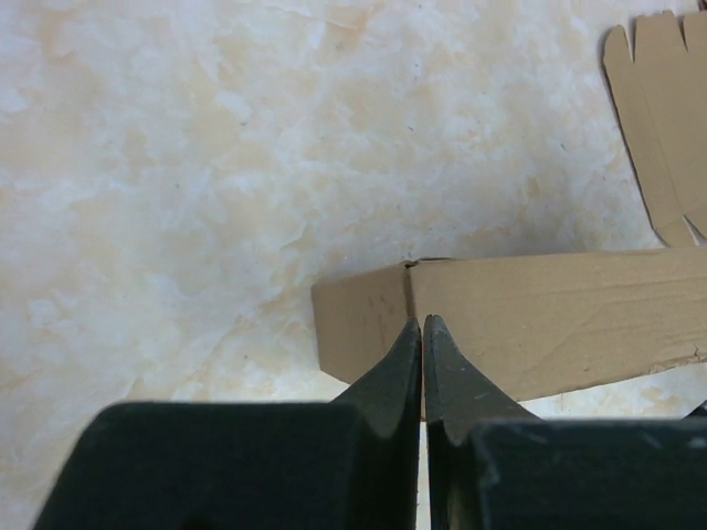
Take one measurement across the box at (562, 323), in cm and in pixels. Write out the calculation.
Physical span: about 5.8 cm
Edge pixels: (559, 254), (566, 390)
Apparent span = sqrt((566 - 559)^2 + (390 - 254)^2) = 136 px
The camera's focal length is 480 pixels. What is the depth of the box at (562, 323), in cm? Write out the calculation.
Depth = focal length * physical span / apparent span = 480 * 5.8 / 136 = 20.5 cm
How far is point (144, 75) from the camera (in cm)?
31.7
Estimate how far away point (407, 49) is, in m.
0.40
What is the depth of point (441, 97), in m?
0.41
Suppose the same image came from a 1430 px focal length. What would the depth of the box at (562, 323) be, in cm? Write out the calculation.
Depth = focal length * physical span / apparent span = 1430 * 5.8 / 136 = 61.0 cm
